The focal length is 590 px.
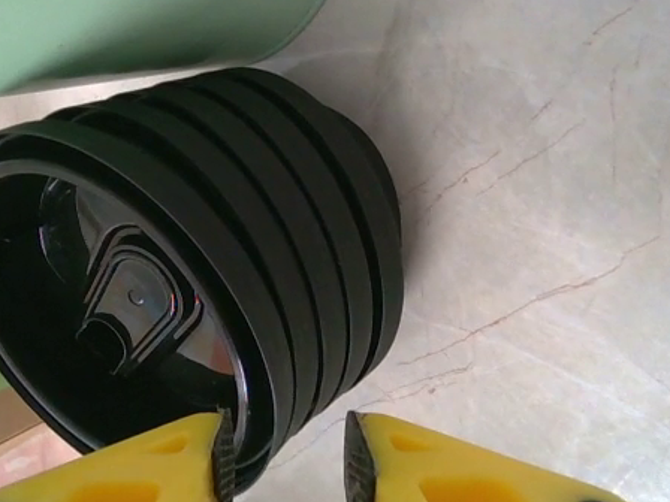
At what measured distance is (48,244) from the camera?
14.3 centimetres

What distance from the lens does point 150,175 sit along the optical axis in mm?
97

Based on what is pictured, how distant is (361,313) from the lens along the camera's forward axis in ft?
0.408

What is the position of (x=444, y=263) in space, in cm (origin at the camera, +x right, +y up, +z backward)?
(2.6, -0.3, -14.5)

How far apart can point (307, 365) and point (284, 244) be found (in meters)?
0.024

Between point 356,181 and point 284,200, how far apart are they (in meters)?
0.020

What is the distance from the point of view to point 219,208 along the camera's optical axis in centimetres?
10.4

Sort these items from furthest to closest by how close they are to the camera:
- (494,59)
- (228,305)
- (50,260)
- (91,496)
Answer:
(50,260)
(494,59)
(228,305)
(91,496)

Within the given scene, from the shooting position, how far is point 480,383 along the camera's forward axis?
0.150 meters

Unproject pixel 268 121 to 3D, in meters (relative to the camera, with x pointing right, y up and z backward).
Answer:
(-0.013, 0.026, -0.116)

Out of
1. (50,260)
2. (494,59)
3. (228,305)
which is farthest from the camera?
(50,260)

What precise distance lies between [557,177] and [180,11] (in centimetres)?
8.3

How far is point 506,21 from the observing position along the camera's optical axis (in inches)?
4.62

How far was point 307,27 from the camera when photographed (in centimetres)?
14.7

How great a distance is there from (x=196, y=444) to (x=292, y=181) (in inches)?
2.09

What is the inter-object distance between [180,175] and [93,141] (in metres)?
0.016

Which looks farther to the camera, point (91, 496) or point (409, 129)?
point (409, 129)

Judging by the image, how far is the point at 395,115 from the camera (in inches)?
5.52

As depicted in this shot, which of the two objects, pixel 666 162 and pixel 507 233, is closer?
pixel 666 162

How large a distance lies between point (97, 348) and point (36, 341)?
0.051 feet

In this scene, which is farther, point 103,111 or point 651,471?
point 651,471

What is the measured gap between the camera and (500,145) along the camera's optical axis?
0.126m

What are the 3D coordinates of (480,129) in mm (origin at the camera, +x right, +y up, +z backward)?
(31, 26, -128)
